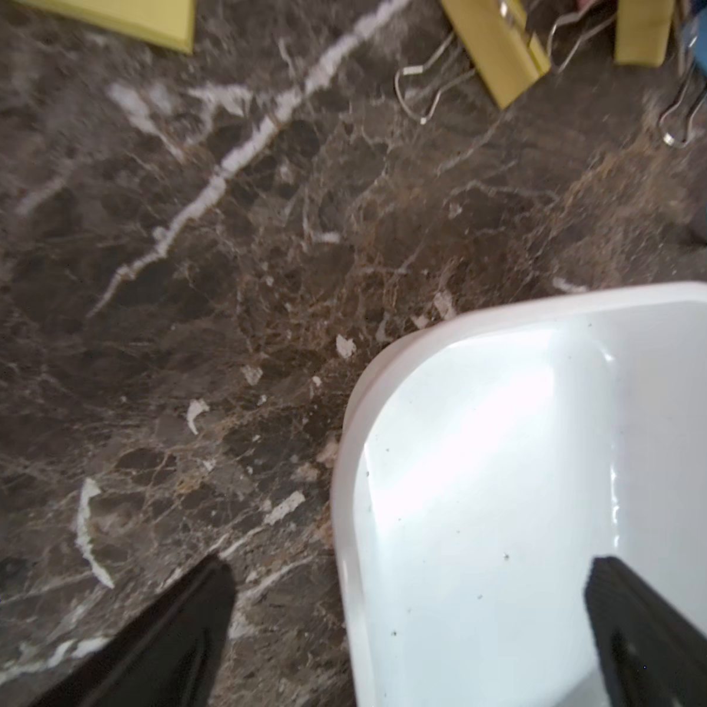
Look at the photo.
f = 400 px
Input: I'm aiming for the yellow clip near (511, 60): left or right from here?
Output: right
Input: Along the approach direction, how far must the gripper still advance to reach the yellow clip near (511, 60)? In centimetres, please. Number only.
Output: 12.0
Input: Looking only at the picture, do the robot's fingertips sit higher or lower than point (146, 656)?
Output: higher
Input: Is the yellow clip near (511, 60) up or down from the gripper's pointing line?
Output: up
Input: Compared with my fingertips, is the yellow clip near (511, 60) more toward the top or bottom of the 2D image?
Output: top
